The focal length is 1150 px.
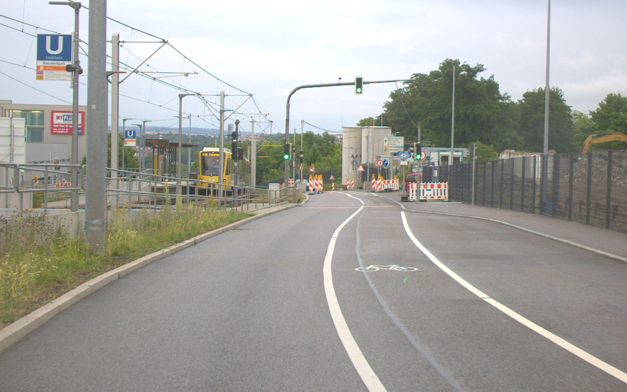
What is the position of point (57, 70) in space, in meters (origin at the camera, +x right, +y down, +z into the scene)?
(-5.07, -2.46, 22.80)

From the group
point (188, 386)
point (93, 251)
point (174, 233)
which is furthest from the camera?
point (174, 233)

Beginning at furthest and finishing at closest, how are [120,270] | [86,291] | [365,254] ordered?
[365,254] → [120,270] → [86,291]

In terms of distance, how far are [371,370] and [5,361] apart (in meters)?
3.01

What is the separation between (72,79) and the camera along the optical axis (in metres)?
22.8

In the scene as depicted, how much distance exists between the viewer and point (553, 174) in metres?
40.1

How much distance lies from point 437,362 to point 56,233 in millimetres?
10768

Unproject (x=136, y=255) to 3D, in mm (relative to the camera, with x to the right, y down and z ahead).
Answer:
(-3010, 1005, 19562)

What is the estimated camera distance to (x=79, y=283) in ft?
49.0

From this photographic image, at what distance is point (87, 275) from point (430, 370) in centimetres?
814

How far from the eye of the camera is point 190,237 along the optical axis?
25.2 m

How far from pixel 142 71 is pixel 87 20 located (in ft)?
82.6

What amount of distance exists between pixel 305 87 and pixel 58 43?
42.0 m

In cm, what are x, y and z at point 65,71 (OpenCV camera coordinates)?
(-491, -246, 2279)

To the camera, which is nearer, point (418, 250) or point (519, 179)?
point (418, 250)

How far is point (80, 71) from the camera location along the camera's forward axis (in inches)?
893

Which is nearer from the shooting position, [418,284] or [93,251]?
[418,284]

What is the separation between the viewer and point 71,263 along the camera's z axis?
1657 cm

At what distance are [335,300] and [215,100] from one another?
6660 cm

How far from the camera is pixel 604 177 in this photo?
106 feet

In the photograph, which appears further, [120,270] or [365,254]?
[365,254]

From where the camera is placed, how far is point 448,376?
28.5 ft

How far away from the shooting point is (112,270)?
16.7 meters
